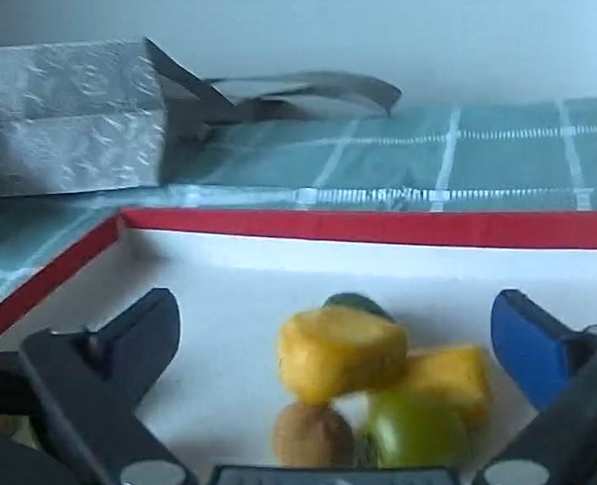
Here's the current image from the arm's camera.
Quick one: depth of the point at x=59, y=368?
Options: 2in | 3in
3in
Quick one: the point at x=406, y=389 nearer the lens than the point at x=400, y=255?
Options: No | Yes
Yes
Which one is closer up, the point at x=365, y=54 or the point at x=415, y=159?
Options: the point at x=365, y=54 | the point at x=415, y=159
the point at x=415, y=159
